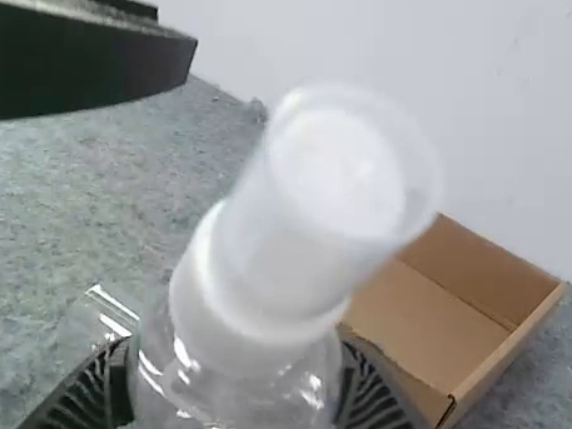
The bottle at x=240, y=407 appears at a camera distance of 11.1 centimetres.
Out of point x=316, y=384 and point x=288, y=43, closest to the camera is point x=316, y=384.
Measured in 3D, the distance from point x=510, y=126 to the bottle at x=240, y=407 is 40.4 centimetres.
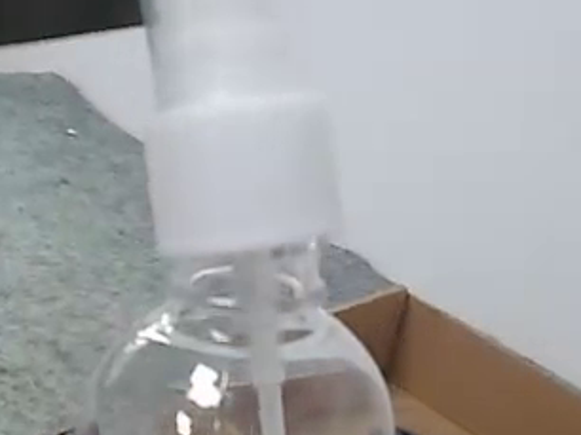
Point x=566, y=411 appears at a camera distance of 38.2 centimetres.
Out of point x=342, y=198 and point x=181, y=126, closest to the camera is point x=181, y=126.
Measured in 3D, the distance from point x=276, y=434 to point x=181, y=95 is 4.7 centimetres.
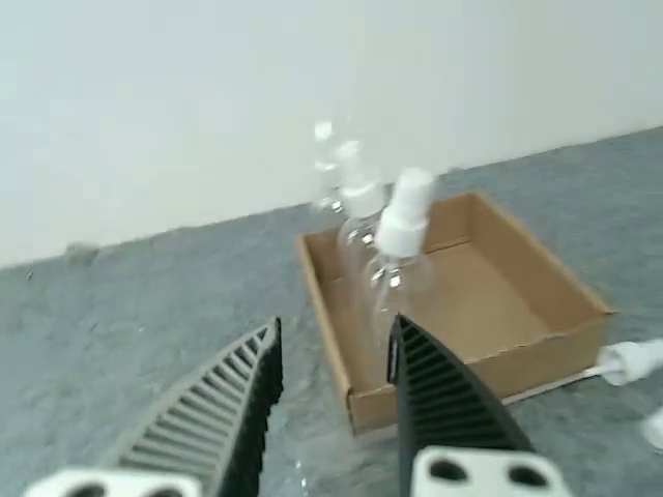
Point x=132, y=89 appears at a camera distance of 42.7 centimetres.
Out of point x=74, y=180 and point x=575, y=449, closest to the camera is point x=575, y=449.
Measured in 3D, the distance from point x=27, y=151 to point x=575, y=449 is 50.6 centimetres.
